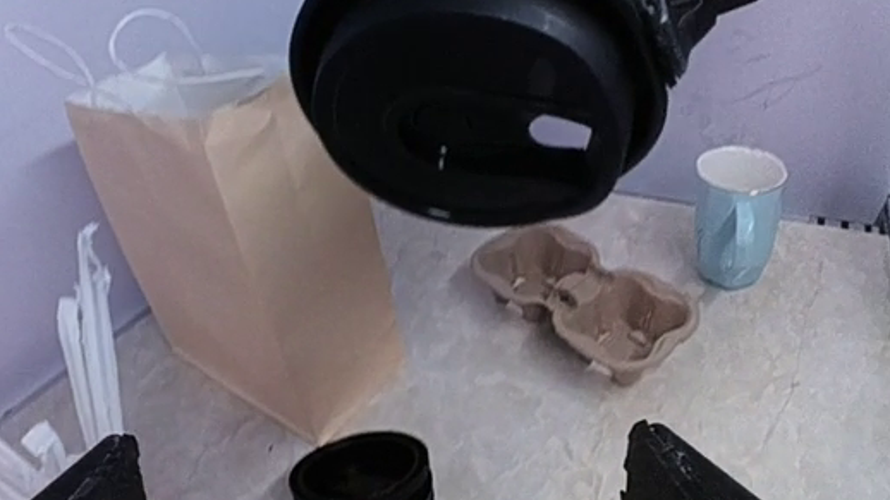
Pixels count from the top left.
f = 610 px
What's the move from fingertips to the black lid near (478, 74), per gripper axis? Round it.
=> Right: 2 cm, up: 5 cm, forward: 5 cm
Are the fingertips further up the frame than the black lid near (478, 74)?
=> No
